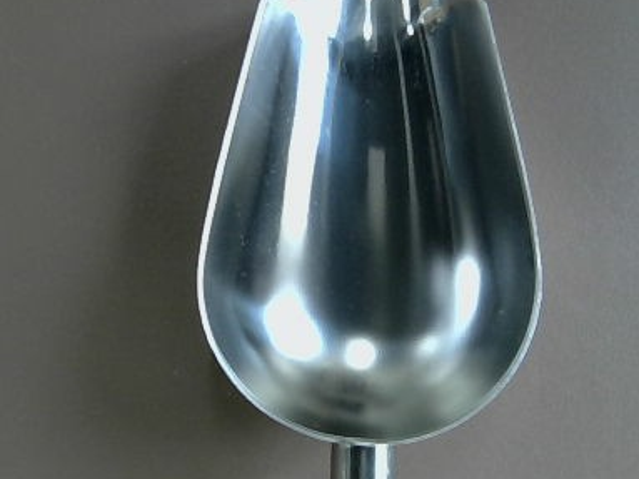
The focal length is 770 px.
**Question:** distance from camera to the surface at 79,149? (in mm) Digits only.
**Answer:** 268

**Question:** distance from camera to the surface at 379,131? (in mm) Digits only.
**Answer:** 242

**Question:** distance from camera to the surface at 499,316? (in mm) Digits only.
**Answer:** 226

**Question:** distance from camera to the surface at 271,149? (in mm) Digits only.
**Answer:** 238

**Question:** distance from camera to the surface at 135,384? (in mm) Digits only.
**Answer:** 265

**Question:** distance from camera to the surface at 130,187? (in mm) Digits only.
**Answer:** 267

